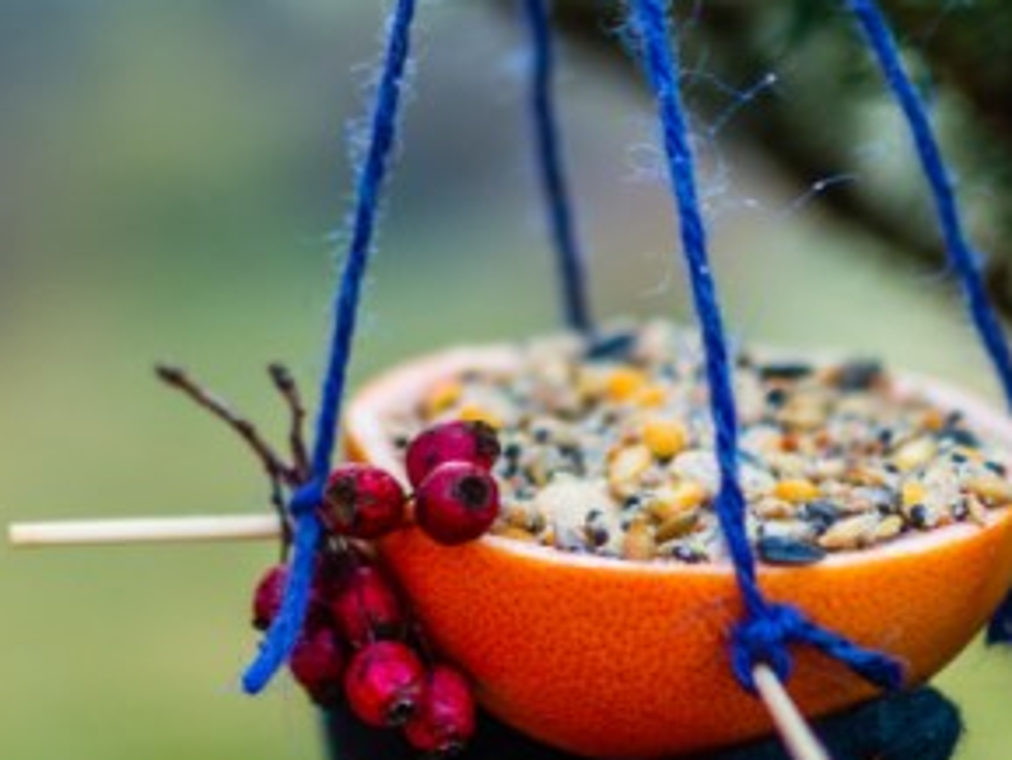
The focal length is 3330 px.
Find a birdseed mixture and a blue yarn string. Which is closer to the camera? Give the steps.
Birdseed mixture: at (667, 471), depth ≈ 45.7 cm
Blue yarn string: at (656, 54), depth ≈ 40.7 cm
Depths: 40.7 < 45.7
Closer to the camera: blue yarn string
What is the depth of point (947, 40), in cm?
50.4
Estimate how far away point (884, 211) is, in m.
0.578
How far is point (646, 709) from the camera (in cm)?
43.1
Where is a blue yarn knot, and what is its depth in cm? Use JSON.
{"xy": [807, 635], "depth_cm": 41.6}
